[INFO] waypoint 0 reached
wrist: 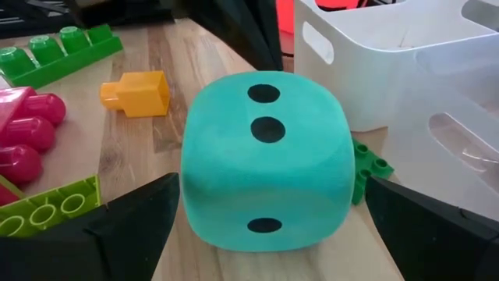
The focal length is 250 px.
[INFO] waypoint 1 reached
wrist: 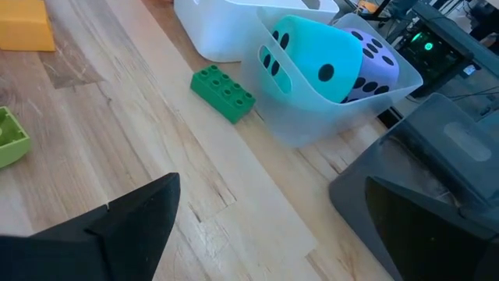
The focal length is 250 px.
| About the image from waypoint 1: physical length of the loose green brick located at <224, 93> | 0.07 m |
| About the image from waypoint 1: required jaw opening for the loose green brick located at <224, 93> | 0.04 m |
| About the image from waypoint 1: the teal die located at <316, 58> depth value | 0.23 m |
